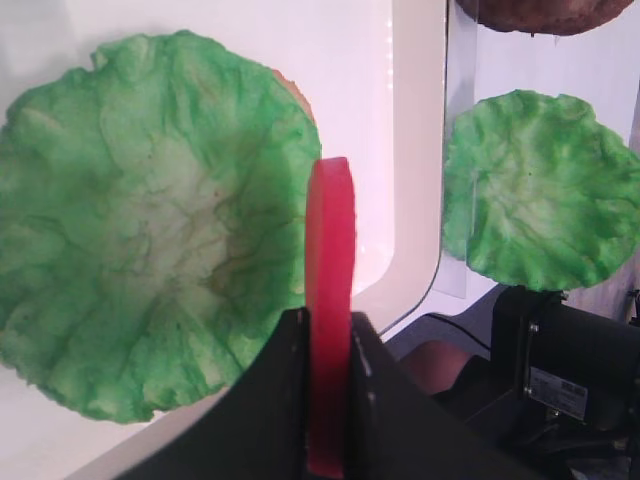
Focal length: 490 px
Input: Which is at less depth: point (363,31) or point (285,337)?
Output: point (285,337)
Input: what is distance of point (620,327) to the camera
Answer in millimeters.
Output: 434 mm
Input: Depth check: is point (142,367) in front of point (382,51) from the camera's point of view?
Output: yes
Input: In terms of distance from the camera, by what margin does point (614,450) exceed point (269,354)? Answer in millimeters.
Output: 352 mm
